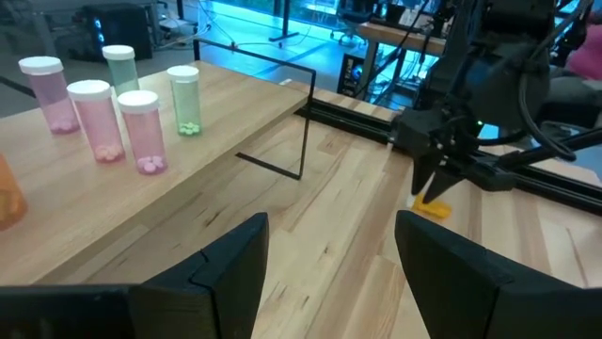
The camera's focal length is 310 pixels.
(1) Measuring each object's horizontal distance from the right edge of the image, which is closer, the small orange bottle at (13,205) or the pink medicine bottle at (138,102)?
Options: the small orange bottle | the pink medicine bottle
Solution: the pink medicine bottle
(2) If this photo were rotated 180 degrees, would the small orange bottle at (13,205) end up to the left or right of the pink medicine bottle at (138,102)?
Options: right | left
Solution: right
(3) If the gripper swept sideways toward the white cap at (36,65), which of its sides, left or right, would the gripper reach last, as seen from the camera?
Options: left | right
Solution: left
